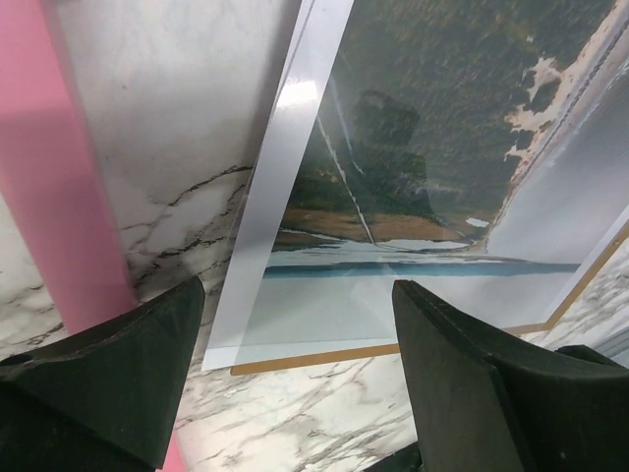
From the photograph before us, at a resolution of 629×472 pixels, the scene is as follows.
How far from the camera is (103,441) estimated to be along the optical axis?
78 mm

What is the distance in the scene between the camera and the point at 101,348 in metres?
0.081

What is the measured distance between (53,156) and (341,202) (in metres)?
0.098

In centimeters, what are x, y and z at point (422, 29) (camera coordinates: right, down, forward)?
(3.5, -7.1, 12.8)

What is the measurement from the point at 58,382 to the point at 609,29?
230mm

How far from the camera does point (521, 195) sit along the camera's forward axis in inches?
8.24

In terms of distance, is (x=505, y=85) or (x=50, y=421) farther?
(x=505, y=85)

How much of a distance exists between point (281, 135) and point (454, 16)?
7.2cm

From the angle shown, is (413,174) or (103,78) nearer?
(103,78)

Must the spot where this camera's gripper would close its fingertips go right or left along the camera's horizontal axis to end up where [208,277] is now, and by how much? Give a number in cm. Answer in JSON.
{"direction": "left", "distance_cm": 3.8}

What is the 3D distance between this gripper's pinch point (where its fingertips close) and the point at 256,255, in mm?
23

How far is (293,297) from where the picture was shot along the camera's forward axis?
0.588 ft

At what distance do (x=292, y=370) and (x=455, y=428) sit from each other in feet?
0.475

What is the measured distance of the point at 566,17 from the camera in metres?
0.151

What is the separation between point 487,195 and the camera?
19.6 centimetres

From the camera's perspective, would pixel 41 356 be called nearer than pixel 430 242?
Yes

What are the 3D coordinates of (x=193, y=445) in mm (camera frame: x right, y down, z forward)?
(-72, 119, 222)

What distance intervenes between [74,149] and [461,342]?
10.4 cm

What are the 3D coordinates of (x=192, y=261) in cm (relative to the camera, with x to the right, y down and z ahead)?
(-4.8, 0.8, 14.8)

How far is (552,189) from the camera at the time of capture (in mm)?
220

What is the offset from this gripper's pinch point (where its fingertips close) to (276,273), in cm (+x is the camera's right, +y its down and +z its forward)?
(-1.1, -0.4, 1.7)

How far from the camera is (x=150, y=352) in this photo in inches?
3.96

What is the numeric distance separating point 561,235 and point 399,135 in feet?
0.581

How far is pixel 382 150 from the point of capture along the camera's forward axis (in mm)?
151

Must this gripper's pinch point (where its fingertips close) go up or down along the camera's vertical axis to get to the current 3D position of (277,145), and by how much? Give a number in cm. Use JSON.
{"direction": "up", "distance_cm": 5.2}

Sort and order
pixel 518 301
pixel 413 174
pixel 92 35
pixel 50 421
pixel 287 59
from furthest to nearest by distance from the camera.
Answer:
1. pixel 518 301
2. pixel 413 174
3. pixel 287 59
4. pixel 92 35
5. pixel 50 421

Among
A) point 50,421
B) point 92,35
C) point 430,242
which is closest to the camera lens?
point 50,421
